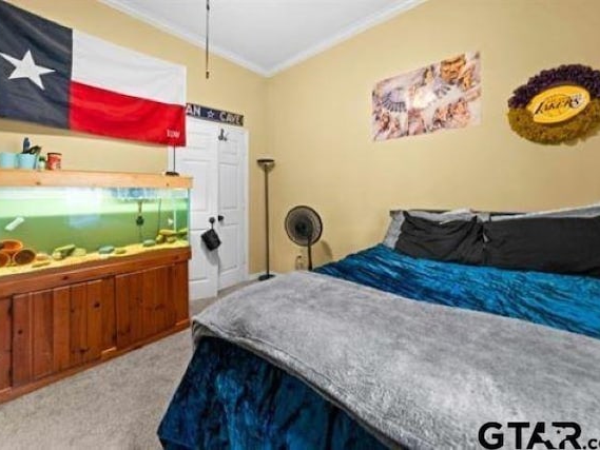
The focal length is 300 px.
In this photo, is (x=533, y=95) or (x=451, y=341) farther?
(x=533, y=95)

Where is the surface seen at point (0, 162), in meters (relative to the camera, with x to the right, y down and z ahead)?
(-1.91, -0.40, 1.86)

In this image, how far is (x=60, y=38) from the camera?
2327mm

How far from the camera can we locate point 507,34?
2358 mm

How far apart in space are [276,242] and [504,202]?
2.68m

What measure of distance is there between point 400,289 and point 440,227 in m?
1.09

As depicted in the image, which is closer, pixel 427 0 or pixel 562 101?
pixel 562 101

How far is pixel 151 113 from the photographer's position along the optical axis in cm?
290

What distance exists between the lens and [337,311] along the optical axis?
104 cm

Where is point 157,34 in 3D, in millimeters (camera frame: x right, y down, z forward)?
(-1438, -1924, 3004)

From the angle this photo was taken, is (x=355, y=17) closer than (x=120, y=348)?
No

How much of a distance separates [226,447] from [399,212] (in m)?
2.27

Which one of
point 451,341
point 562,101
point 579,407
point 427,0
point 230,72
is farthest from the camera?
point 230,72

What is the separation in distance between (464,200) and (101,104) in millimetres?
3225

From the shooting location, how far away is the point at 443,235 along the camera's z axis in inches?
90.0

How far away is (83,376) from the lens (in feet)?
6.25

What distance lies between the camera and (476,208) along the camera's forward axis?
101 inches

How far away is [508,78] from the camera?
93.1 inches

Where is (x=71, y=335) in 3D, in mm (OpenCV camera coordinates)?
(-1477, 714, 1902)

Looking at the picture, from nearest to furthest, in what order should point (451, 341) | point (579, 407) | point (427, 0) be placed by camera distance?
1. point (579, 407)
2. point (451, 341)
3. point (427, 0)

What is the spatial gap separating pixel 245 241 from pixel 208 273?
0.75m

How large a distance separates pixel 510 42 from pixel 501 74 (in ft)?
0.74

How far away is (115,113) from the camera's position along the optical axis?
2.66 m
